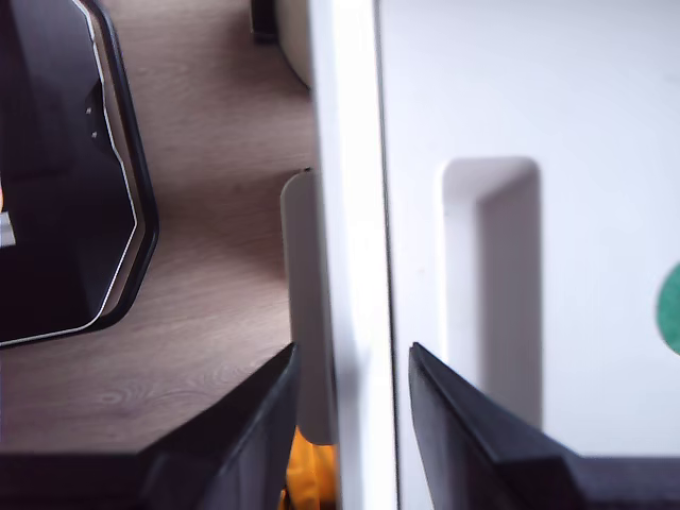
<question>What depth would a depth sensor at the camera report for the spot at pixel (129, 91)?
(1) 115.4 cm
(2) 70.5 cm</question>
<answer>2</answer>
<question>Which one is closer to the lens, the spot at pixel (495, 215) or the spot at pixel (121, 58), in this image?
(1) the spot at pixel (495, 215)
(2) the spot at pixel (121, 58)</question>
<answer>1</answer>
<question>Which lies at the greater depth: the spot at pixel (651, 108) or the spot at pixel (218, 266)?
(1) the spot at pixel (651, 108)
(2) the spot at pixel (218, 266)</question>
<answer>2</answer>
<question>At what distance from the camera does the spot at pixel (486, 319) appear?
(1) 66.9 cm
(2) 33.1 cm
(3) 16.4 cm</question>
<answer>3</answer>
